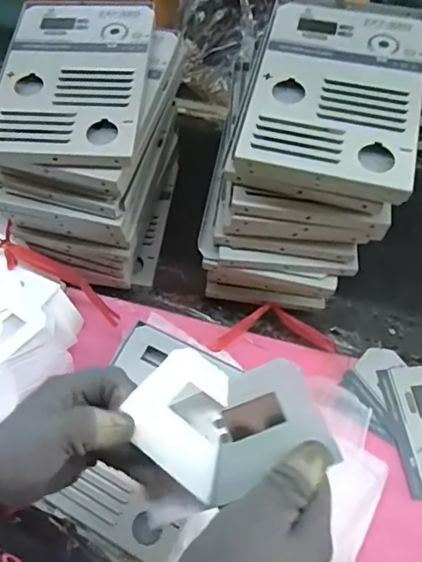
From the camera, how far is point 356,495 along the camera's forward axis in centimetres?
58.4

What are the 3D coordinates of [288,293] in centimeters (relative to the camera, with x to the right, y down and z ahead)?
(9.4, 1.6, 67.1)

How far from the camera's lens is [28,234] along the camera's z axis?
0.61 meters

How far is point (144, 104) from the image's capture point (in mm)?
519

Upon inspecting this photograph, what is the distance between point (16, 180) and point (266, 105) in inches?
10.68

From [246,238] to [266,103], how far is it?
14.5 cm

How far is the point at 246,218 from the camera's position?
20.90 inches

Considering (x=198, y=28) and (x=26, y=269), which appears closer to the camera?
(x=26, y=269)

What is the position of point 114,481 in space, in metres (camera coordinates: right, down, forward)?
(-0.101, 0.204, 0.522)

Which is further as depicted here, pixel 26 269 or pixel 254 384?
pixel 26 269

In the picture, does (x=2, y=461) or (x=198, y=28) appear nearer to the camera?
(x=2, y=461)

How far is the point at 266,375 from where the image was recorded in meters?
0.36

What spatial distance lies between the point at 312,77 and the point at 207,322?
0.33 m

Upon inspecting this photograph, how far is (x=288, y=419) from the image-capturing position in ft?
1.15

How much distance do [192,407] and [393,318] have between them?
43.2 centimetres

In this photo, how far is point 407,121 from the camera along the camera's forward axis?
0.48m

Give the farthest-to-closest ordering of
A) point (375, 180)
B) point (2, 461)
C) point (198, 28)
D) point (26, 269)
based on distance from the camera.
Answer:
1. point (198, 28)
2. point (26, 269)
3. point (375, 180)
4. point (2, 461)

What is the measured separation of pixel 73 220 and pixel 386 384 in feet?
1.39

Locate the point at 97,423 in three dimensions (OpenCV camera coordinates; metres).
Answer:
(-0.073, 0.089, 0.319)

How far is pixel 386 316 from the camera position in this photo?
0.71 metres

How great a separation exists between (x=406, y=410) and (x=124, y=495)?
34.8cm

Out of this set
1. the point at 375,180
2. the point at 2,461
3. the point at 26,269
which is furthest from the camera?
the point at 26,269

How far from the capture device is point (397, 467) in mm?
615
